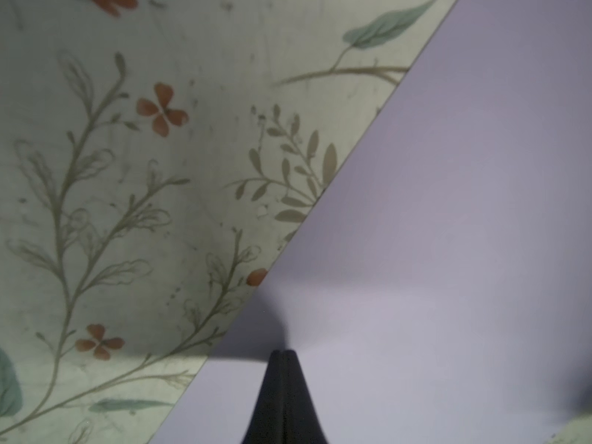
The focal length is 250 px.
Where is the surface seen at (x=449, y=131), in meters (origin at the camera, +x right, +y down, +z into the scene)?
(0.050, -0.027, 0.084)

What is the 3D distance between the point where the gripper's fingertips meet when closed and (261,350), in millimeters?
8

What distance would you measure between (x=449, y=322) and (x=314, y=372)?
0.061 metres

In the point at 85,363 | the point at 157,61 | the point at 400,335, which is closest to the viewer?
the point at 157,61

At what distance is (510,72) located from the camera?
0.271 feet

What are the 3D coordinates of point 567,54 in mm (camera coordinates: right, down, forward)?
(86, -50, 85)

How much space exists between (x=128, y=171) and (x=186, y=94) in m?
0.027

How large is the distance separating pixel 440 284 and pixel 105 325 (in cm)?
12.6

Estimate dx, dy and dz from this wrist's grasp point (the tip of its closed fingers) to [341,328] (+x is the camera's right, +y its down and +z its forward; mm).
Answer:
(24, -10, 5)

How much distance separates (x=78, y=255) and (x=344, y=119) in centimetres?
9.2

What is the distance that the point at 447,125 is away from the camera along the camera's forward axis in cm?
8.3

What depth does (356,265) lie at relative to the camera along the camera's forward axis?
93 mm

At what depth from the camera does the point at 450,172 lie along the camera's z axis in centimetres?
8.8

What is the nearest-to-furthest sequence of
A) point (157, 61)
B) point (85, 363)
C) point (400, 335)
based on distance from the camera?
point (157, 61) → point (85, 363) → point (400, 335)

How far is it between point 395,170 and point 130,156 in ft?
0.268

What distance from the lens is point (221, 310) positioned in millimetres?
89

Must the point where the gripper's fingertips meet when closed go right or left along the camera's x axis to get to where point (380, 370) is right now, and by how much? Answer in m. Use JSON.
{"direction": "right", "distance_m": 0.043}

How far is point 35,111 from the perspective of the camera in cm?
6.1

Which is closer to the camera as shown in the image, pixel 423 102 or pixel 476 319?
pixel 423 102

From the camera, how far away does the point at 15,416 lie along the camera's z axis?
0.086 metres

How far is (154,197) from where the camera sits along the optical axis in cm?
7.3

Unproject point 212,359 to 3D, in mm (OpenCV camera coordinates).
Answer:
(-32, 50, 94)

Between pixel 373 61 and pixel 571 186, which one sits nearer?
pixel 373 61

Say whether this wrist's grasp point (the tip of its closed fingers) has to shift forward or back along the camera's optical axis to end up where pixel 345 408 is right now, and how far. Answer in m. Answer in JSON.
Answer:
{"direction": "forward", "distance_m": 0.021}

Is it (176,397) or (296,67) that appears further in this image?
(176,397)

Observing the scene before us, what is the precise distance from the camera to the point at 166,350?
0.090 metres

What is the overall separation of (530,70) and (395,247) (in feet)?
0.221
